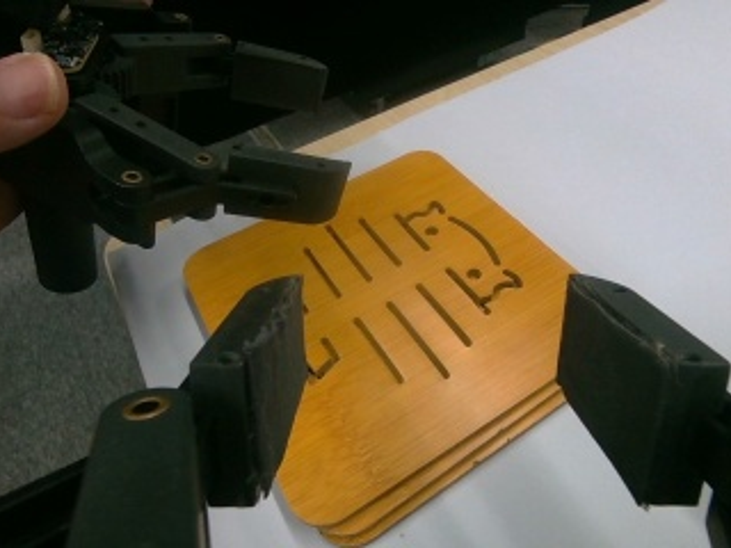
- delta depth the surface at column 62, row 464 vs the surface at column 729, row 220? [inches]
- approx. 25.9 in
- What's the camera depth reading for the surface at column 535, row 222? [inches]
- approx. 9.4 in
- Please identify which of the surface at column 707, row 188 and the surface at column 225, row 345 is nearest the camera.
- the surface at column 225, row 345
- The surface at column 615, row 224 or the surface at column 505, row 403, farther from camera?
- the surface at column 615, row 224
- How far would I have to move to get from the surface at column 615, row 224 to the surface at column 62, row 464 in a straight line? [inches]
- approx. 38.8 in
